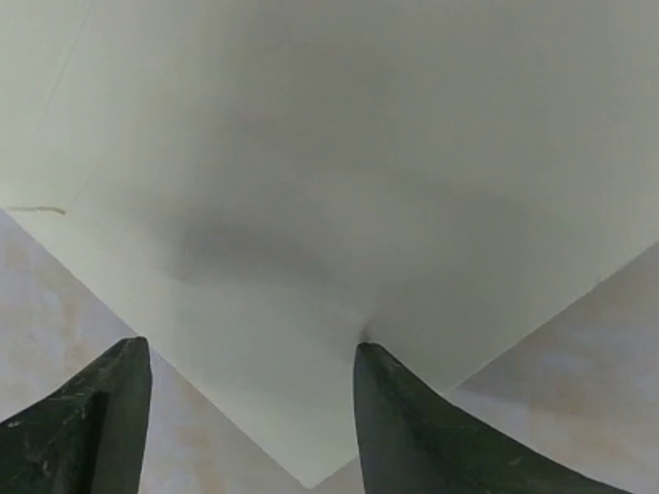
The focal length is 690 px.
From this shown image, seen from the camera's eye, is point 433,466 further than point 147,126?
No

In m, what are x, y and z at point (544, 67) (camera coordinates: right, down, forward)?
(0.034, -0.029, 0.116)

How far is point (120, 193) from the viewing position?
0.520 ft

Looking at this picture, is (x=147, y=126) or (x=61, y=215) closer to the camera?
(x=147, y=126)

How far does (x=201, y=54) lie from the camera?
13.6cm

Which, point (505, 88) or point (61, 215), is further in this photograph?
point (61, 215)

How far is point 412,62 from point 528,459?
0.227 feet

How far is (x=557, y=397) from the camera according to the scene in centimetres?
14.0

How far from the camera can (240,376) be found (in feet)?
0.553

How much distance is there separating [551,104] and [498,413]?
0.064 meters

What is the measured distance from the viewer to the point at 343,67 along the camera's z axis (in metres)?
0.128

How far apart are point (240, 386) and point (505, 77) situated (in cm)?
9.6

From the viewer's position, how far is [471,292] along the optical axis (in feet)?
0.451

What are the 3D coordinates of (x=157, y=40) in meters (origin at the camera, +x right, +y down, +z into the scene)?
(-0.035, -0.042, 0.138)

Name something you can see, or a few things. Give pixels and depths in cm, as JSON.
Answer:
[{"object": "envelope", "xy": [358, 129], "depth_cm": 13.2}]

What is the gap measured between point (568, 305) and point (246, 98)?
7.2 centimetres

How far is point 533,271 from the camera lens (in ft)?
0.431

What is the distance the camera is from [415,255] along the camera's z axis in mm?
139
